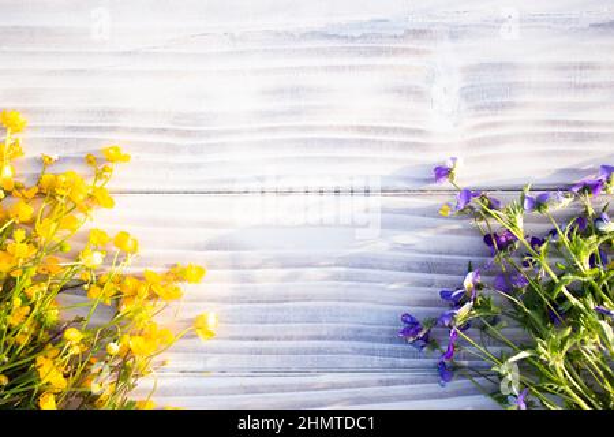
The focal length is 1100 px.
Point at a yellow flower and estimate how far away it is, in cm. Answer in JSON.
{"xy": [163, 287], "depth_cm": 64.2}
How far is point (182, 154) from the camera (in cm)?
66.4
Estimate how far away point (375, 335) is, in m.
0.661
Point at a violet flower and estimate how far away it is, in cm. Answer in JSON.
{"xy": [509, 282], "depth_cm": 64.9}
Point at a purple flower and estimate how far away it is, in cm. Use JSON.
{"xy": [590, 186], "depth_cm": 63.8}
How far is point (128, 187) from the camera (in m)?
0.666
